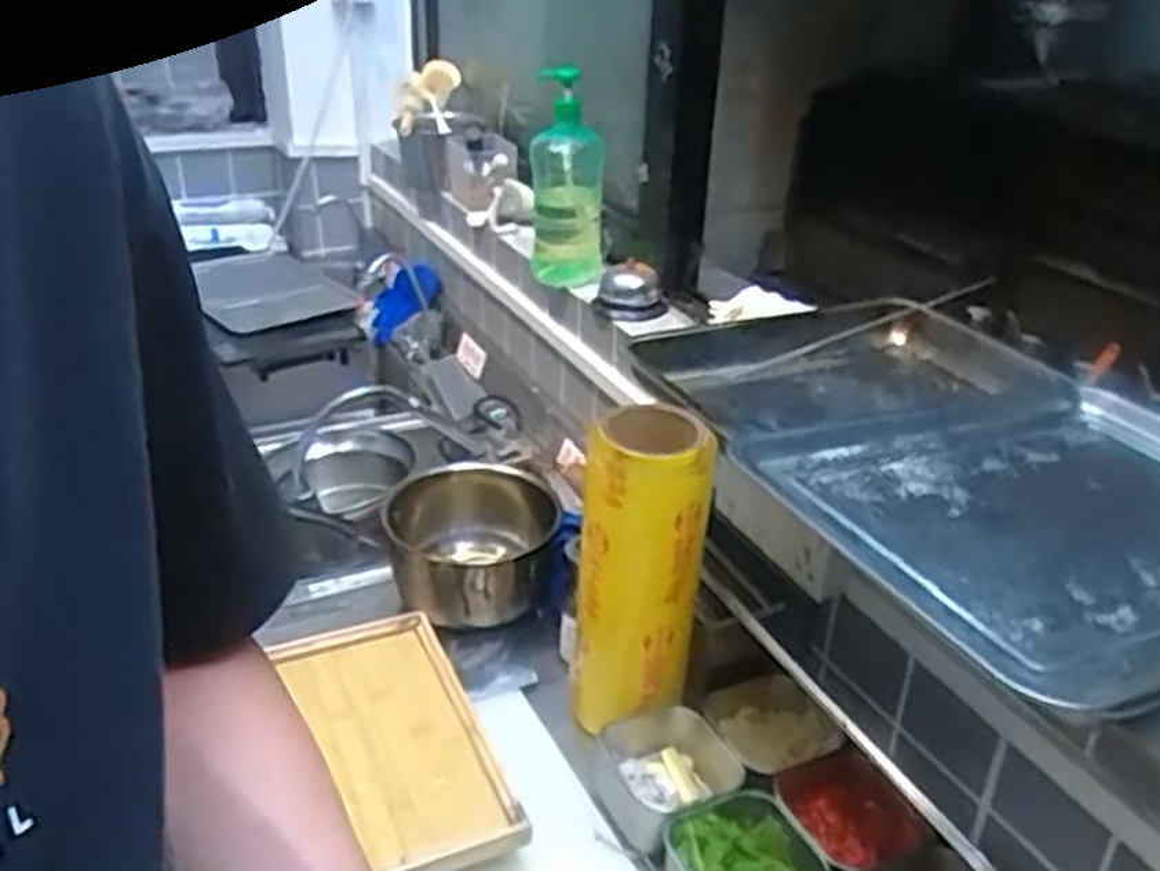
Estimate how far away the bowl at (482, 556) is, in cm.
108.7
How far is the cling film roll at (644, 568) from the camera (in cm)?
88.9
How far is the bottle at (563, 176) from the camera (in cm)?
131.7
